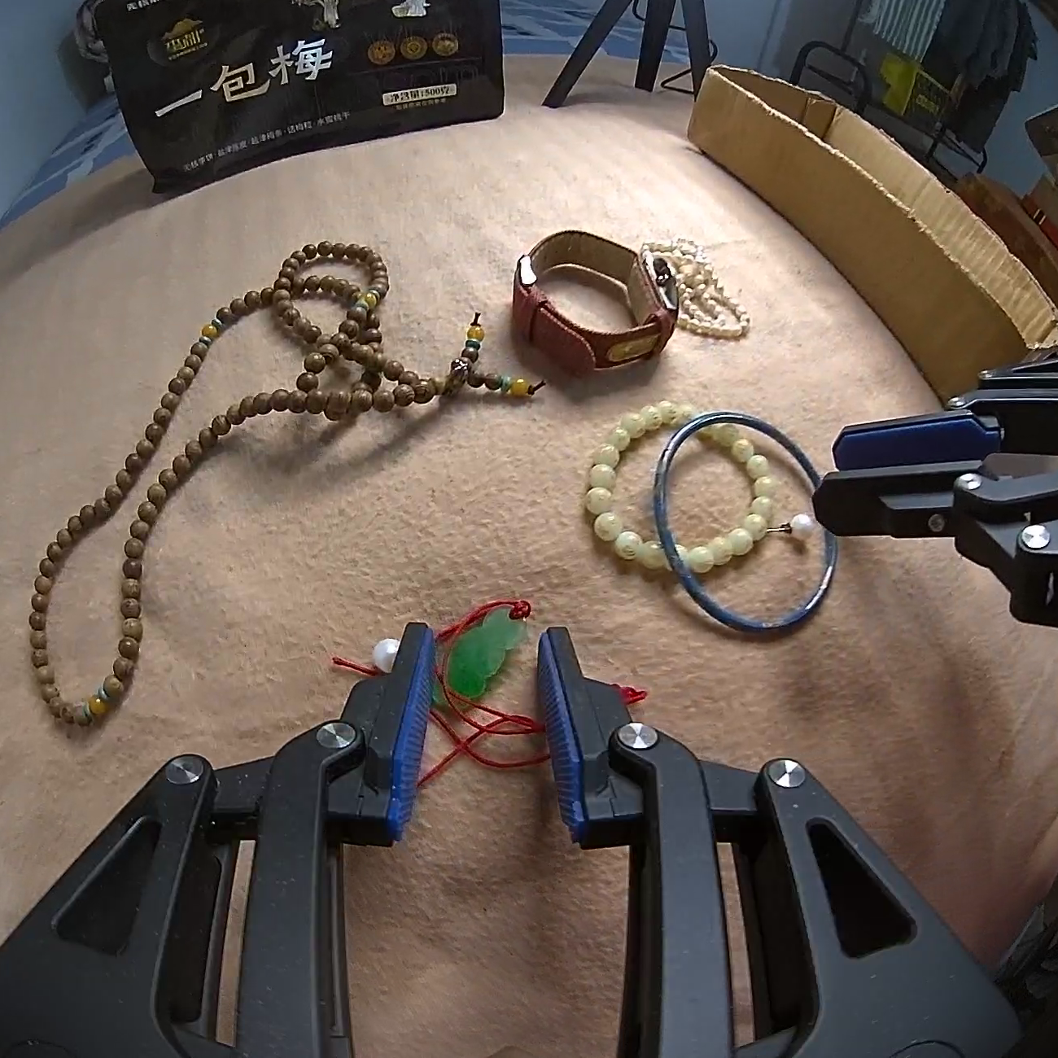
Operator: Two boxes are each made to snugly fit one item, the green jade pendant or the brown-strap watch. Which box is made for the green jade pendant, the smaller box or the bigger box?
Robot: the smaller box
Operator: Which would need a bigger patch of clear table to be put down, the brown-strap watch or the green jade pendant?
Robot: the brown-strap watch
